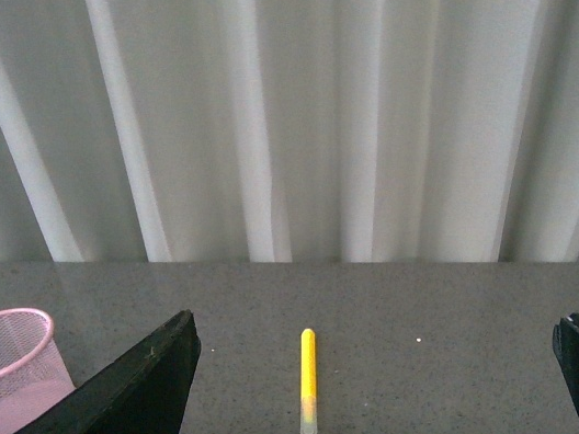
Query: What move in the plane normal to the approach direction makes the tool tip face the pink cup at 18,370 head-on? In metres, please. Roughly is fine.
Result: left by 0.27 metres, down by 0.21 metres
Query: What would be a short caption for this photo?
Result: Gripper approaching a slim yellow stick
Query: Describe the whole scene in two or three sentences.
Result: A dark grey, speckled surface stretches back to a pale grey curtain hanging in vertical folds. A slim yellow stick-like object with a paler near end lies in the middle, and a pink mesh-like container is partly visible at the left edge. Black gripper fingers reach in from the lower left and the right edge.
Query: How far in front of the tool tip does the pink cup at 18,370 sit along the approach axis, ignoring sideways offset? In metres, please. Roughly is fine.
Result: 0.17 metres
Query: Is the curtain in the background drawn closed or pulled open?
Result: Drawn closed
